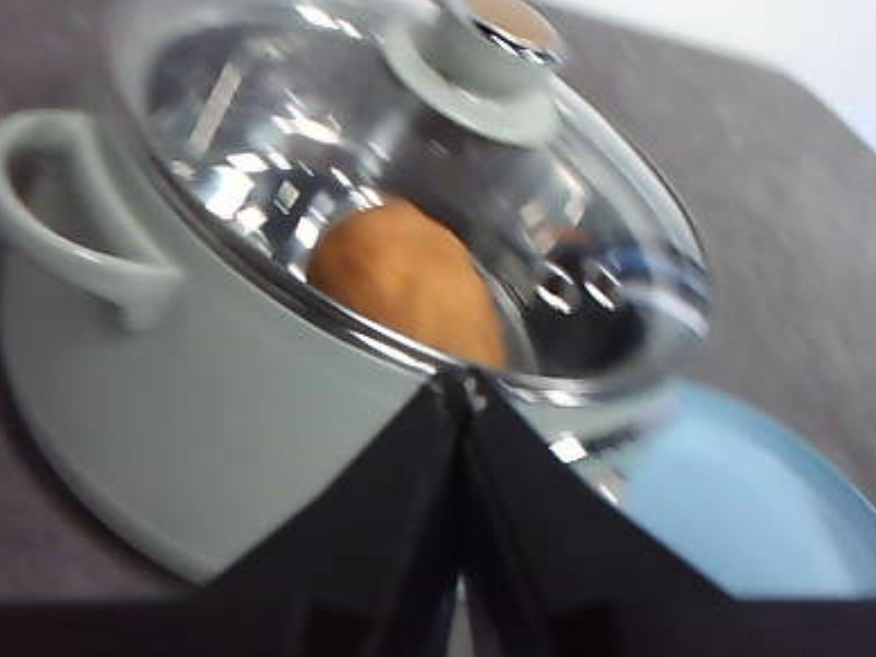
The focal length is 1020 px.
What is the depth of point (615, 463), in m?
0.319
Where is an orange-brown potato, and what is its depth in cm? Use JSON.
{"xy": [403, 281], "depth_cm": 36.9}
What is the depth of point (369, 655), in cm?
7.5
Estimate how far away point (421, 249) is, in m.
0.381
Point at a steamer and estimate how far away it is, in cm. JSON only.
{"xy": [281, 308], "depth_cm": 27.2}
